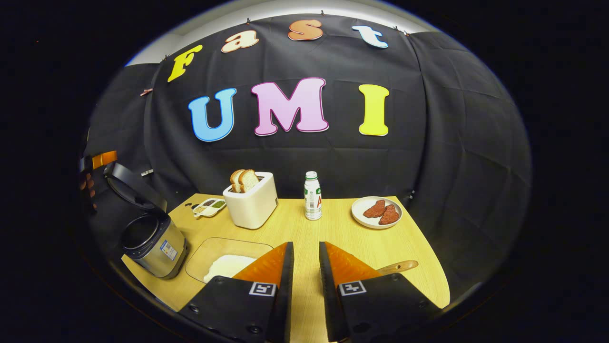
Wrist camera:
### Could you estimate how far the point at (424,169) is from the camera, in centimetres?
Somewhere near 70.8 cm.

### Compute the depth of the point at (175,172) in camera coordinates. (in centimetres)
69.6 cm from the camera.

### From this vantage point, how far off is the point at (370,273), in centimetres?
Somewhere near 7.6 cm.

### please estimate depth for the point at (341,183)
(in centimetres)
79.1 cm, roughly.

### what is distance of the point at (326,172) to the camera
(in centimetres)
Approximately 77.3 cm.

